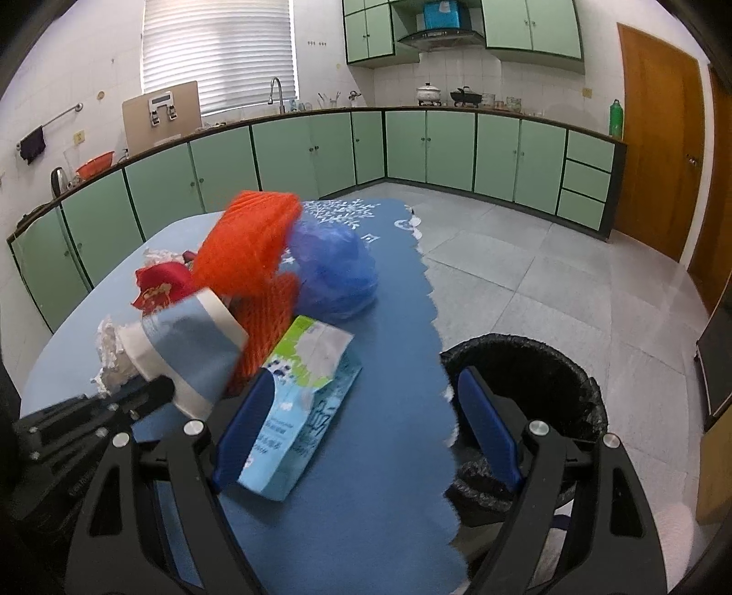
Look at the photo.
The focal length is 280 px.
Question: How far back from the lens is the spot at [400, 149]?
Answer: 230.7 centimeters

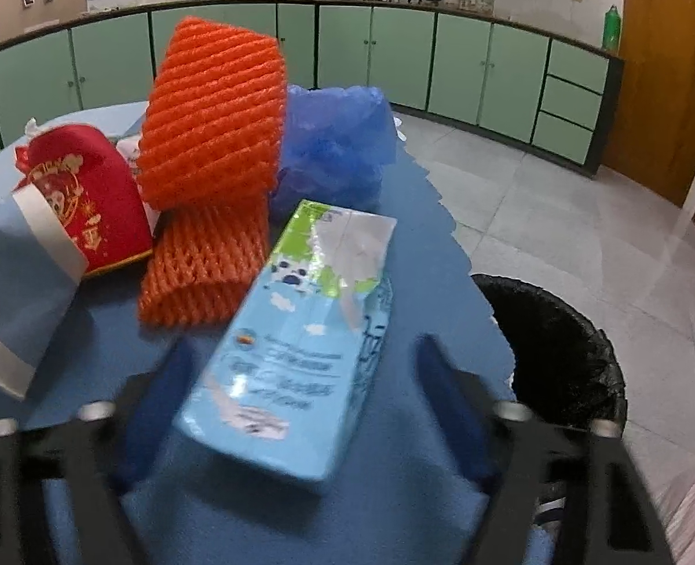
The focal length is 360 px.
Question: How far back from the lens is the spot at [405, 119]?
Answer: 206.7 centimeters

